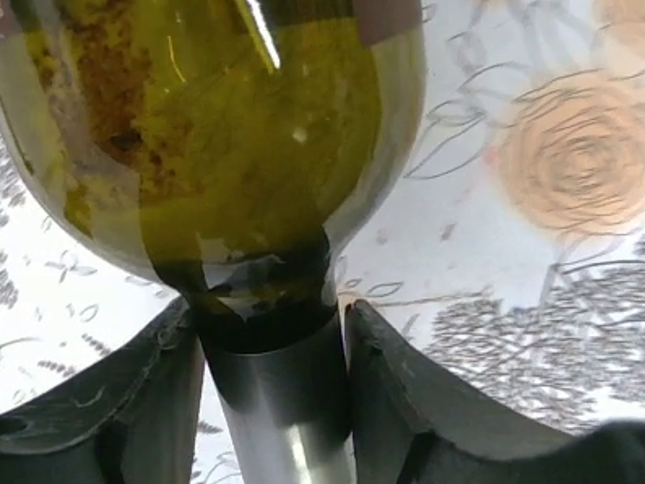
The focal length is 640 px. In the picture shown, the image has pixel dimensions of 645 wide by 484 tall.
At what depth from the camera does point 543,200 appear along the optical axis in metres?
0.17

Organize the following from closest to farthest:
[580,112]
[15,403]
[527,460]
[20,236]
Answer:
[527,460], [580,112], [20,236], [15,403]

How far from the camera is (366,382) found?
0.11 m

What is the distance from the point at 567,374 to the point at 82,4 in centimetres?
15.7

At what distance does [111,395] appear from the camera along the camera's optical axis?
0.09 meters

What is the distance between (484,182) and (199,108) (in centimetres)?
10.4

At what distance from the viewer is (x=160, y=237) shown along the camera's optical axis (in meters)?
0.10

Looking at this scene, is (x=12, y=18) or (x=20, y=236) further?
(x=20, y=236)

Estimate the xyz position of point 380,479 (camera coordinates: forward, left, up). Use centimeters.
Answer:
(9.5, -0.9, -3.5)

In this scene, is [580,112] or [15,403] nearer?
[580,112]

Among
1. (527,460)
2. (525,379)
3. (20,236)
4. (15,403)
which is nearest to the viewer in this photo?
(527,460)

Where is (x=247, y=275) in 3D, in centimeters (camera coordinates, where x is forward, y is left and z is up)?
(10.2, 1.2, -0.5)

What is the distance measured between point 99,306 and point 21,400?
0.07 meters

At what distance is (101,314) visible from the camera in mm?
224

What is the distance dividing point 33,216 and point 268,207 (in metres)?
0.16

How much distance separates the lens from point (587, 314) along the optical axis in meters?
0.17

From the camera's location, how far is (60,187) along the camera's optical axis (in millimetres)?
95

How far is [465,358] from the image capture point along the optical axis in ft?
0.62

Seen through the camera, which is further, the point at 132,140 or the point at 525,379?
the point at 525,379

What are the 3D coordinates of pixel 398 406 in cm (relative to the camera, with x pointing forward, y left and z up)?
(8.5, -1.0, -2.2)

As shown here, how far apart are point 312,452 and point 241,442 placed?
15 mm

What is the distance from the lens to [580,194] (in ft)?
0.54

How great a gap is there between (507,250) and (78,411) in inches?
4.98
